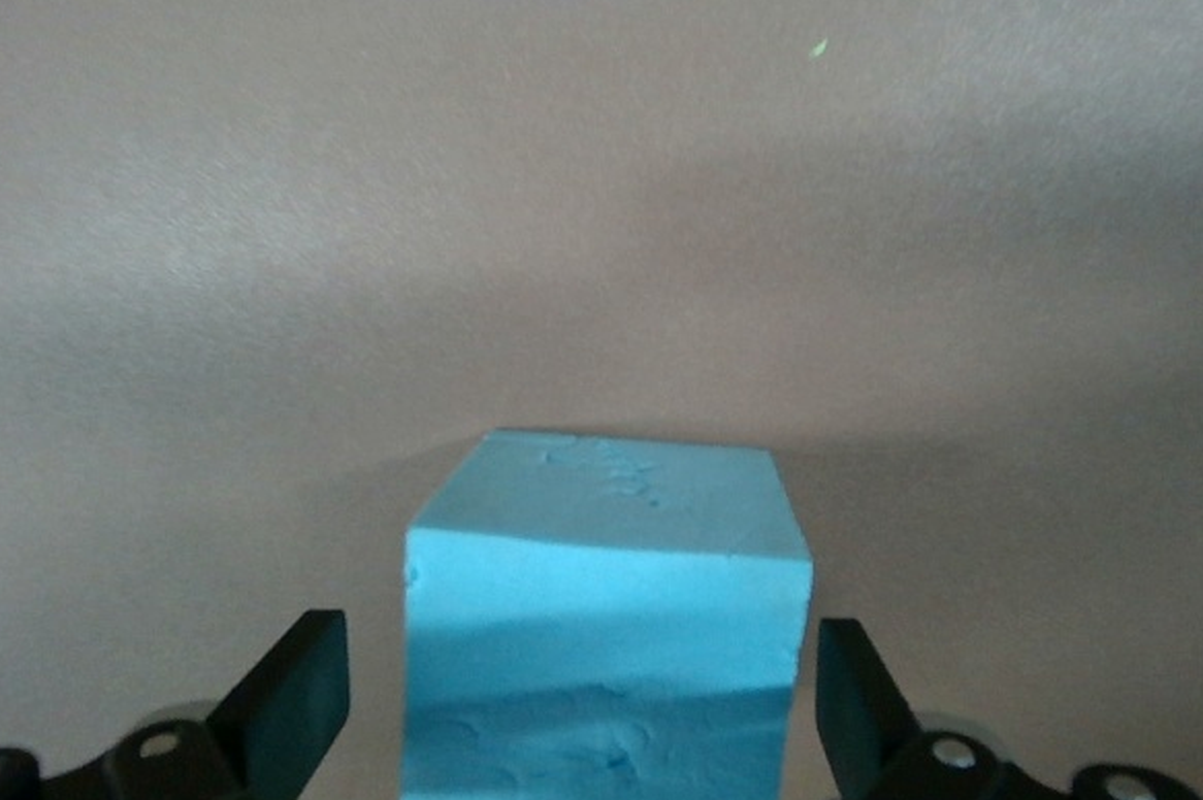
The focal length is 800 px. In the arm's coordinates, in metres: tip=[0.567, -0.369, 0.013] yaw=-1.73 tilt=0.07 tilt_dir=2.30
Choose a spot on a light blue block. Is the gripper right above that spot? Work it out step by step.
Light blue block: at (607, 648)
Where the gripper would land: (583, 659)
Error right in the image ≈ 0.009 m
Error up in the image ≈ 0.024 m
Image right, in the arm's axes = (cos(yaw), sin(yaw)) = (cos(-1.73), sin(-1.73)) = (-0.159, -0.987)
Image up, in the arm's axes = (-sin(yaw), cos(yaw)) = (0.987, -0.159)
Move = error right * image right + error up * image up = 0.009 * (-0.159, -0.987) + 0.024 * (0.987, -0.159) = (0.022, -0.013) m
Target = tip + move = (0.567, -0.369) + (0.022, -0.013) = (0.589, -0.382) m
Distance to move = sqrt(0.022^2 + (-0.013)^2) = 0.026 m
Lined up (within 0.02 m)? 0.026 >= 0.02, so no
